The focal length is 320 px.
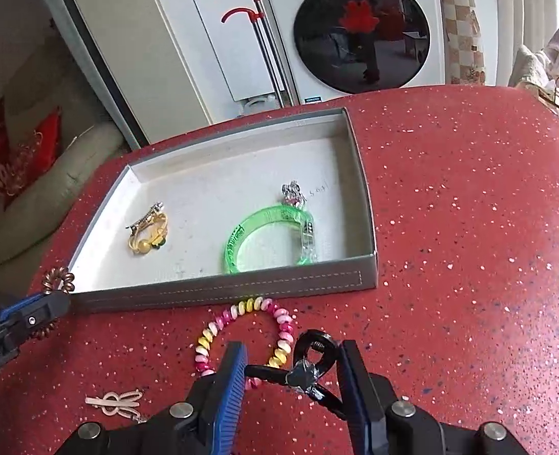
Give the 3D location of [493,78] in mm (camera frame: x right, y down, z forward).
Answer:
(898, -685, 1015)

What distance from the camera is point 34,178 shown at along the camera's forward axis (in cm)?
102.1

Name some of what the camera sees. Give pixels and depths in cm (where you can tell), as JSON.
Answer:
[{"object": "beige hair clip", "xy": [113, 400], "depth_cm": 19.1}, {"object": "red speckled table", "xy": [503, 280], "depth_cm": 17.7}, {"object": "tray", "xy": [222, 291], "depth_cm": 21.5}, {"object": "black hair tie", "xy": [306, 373]}, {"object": "pink-and-yellow spiral tie", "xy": [242, 326]}]

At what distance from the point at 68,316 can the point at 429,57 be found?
51.01 inches

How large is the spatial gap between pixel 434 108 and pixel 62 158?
1086mm

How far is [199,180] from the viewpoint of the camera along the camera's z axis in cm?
35.7

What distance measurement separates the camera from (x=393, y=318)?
0.185m

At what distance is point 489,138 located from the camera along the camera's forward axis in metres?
0.287

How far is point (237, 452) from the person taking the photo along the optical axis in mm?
150

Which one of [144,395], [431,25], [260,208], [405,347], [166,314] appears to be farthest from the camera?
[431,25]

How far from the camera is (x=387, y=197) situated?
0.262m

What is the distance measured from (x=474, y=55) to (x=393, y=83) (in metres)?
0.380

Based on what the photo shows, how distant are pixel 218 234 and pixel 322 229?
9.4 centimetres

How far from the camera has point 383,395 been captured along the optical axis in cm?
7.4

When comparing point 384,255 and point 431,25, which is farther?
point 431,25

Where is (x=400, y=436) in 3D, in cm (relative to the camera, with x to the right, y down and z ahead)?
(2.9, 4.9, 5.9)

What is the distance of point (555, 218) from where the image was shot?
0.195 m

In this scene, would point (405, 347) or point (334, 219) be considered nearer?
point (405, 347)
